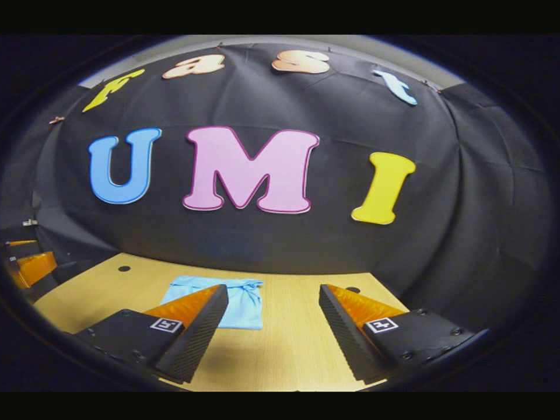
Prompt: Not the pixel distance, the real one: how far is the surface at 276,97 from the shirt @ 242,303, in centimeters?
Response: ~70.2 cm

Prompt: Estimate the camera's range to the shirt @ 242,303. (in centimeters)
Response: ~47.3 cm

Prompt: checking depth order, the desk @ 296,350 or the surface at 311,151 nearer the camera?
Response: the desk @ 296,350

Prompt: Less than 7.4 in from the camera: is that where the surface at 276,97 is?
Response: no

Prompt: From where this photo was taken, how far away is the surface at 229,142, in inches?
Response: ~16.8 in

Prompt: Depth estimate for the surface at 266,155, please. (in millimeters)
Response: ~449 mm

